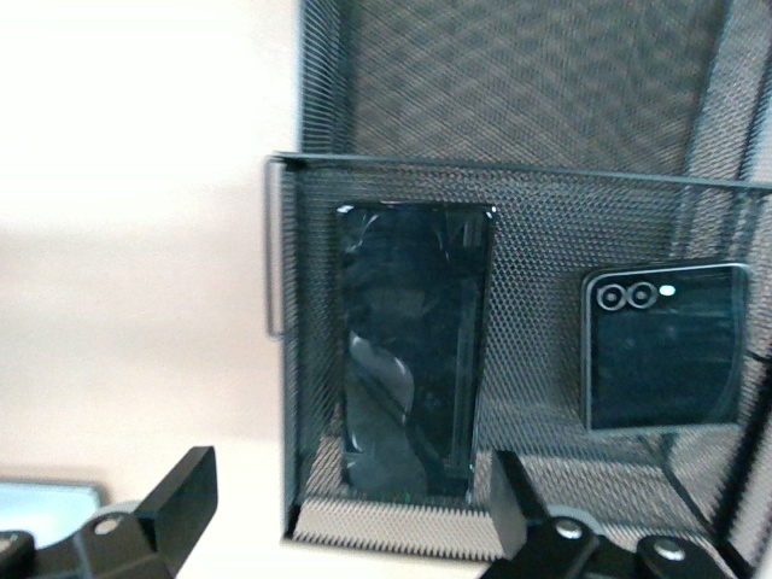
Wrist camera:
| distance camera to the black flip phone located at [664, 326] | 21 centimetres. |
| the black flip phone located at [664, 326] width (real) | 7 centimetres. |
